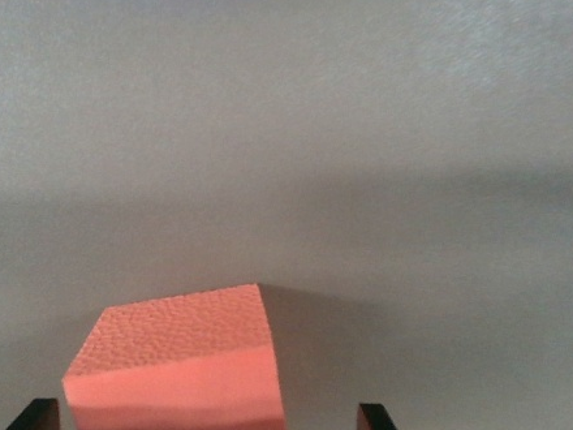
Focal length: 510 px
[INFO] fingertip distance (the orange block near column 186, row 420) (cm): 3.1
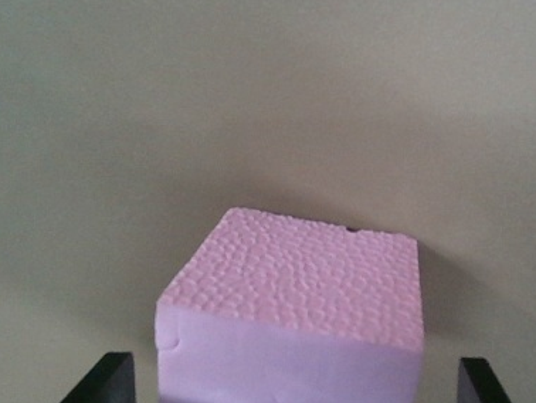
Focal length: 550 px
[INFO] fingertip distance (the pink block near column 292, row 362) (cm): 5.1
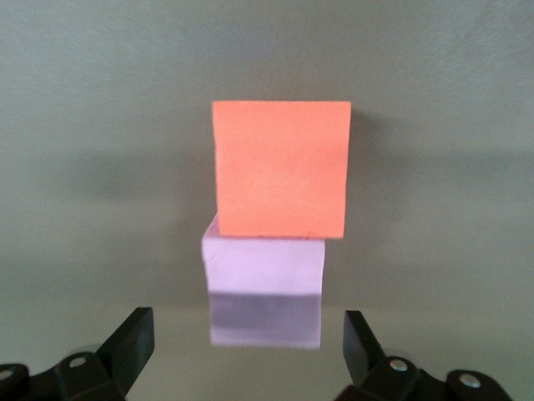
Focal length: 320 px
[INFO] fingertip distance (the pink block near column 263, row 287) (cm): 2.3
